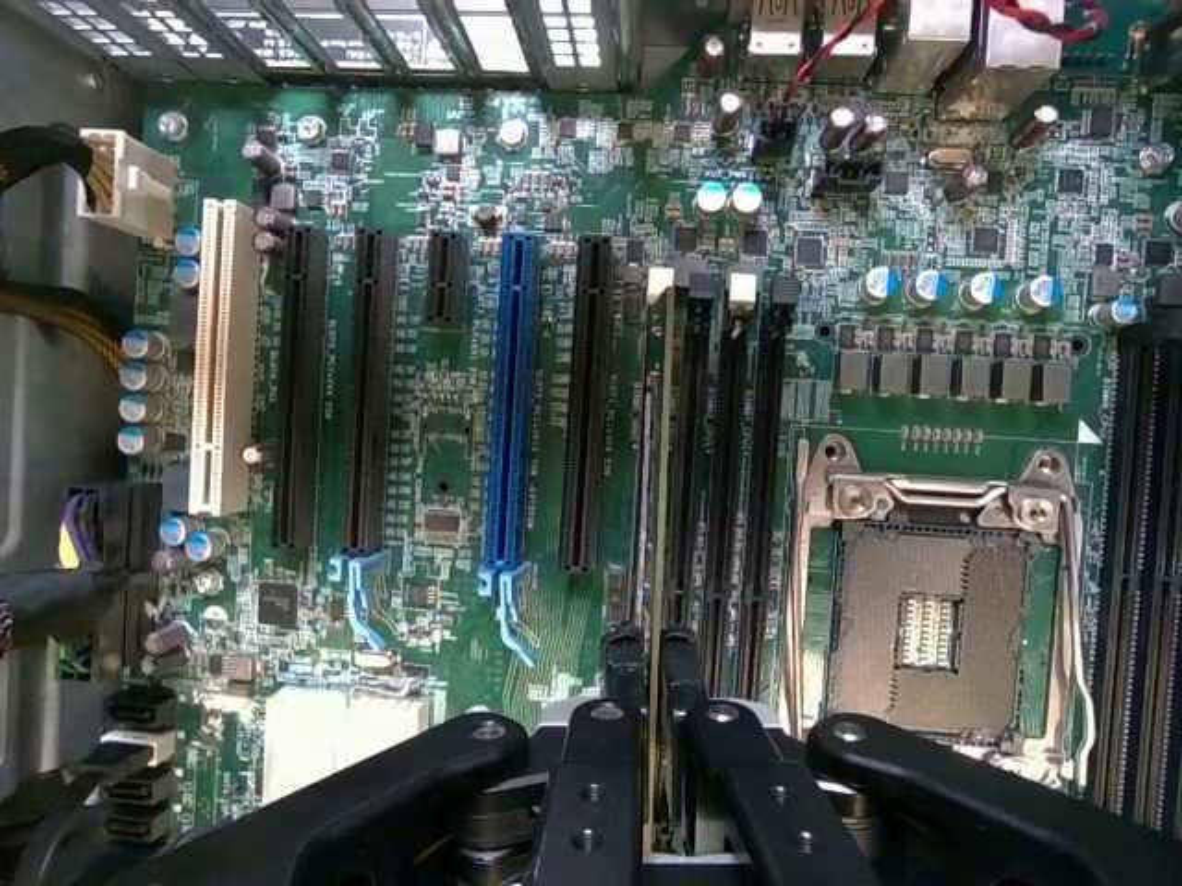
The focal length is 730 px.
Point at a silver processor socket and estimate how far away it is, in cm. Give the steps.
Location: (933, 598)
Edges: (788, 597), (1081, 615)
Size in the image = sqrt((1081 - 788)^2 + (615 - 597)^2) = 294 px
True size: about 7.5 cm
Depth = focal length * true size / size in the image = 730 * 7.5 / 294 = 18.6 cm
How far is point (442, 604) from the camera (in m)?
0.206
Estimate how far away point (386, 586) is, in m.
0.208
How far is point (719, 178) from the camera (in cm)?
19.8
